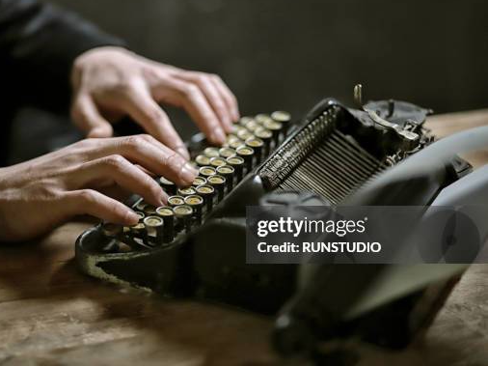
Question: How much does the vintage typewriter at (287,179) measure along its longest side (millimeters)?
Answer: 290

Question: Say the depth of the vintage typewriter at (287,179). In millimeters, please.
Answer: 750

